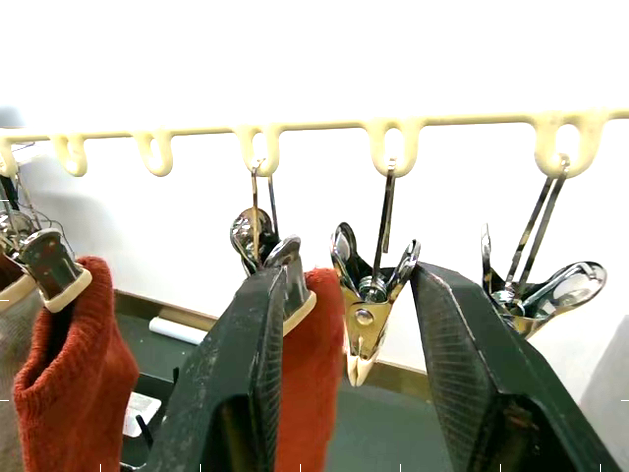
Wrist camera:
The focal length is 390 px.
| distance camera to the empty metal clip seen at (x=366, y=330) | 0.127 m |
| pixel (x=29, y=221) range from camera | 0.149 m |
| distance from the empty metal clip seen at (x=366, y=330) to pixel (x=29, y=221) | 0.136 m |
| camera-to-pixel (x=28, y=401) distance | 0.137 m |
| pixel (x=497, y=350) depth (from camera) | 0.065 m |
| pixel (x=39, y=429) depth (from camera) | 0.142 m |
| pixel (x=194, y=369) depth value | 0.064 m |
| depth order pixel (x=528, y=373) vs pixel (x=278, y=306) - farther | pixel (x=278, y=306) |
